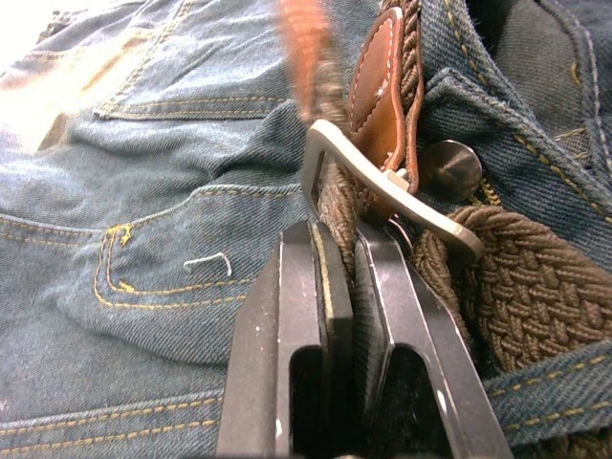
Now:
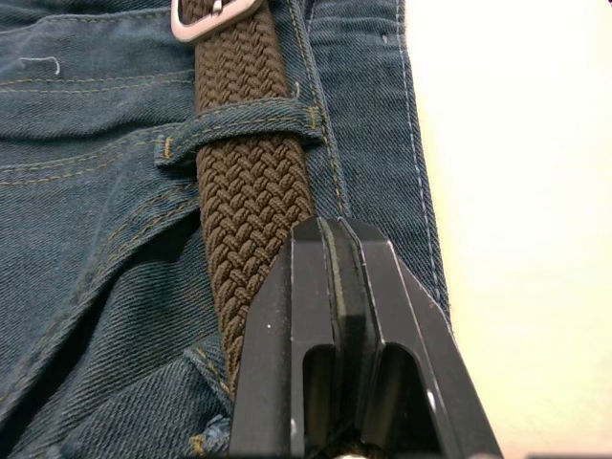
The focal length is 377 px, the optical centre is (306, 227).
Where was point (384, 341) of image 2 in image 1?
on the gripper
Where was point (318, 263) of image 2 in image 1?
moved
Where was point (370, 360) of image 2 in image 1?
on the gripper
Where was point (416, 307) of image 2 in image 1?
on the gripper
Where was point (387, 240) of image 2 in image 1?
on the gripper
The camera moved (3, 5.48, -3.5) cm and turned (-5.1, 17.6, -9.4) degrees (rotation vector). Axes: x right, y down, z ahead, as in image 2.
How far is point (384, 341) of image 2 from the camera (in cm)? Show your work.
Match in image 1: it moves with the camera, so can't triangulate
Depth by eye ≈ 5.5 cm
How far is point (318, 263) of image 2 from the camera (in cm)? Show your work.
Match in image 1: it moved, so can't triangulate
Depth by eye ≈ 6.8 cm
